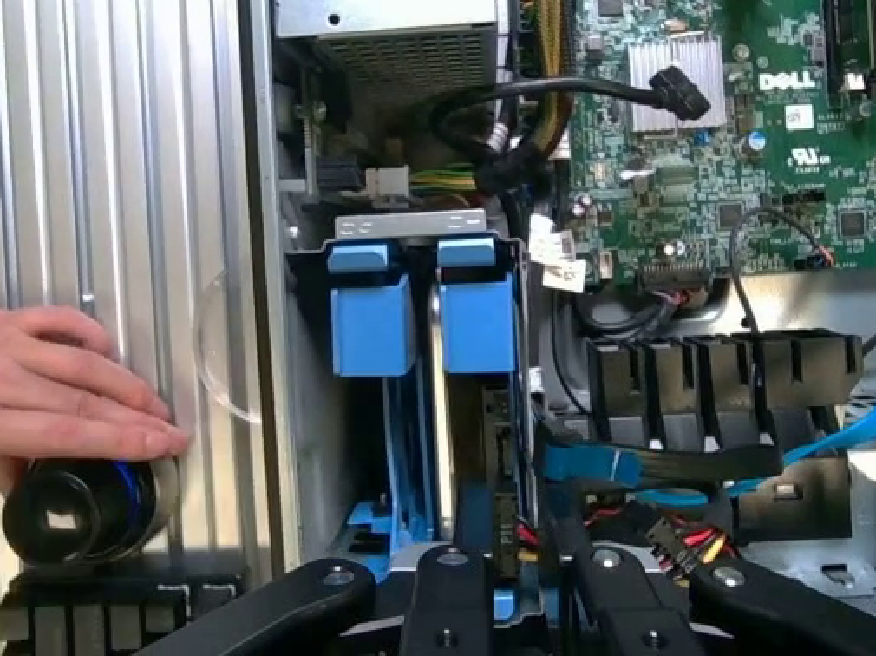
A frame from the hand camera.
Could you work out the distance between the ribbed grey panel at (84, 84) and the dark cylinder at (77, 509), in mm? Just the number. 220
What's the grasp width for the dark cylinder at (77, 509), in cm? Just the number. 4.8
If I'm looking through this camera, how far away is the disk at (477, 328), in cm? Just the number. 19.9
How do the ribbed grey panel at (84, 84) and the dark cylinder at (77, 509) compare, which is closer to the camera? dark cylinder
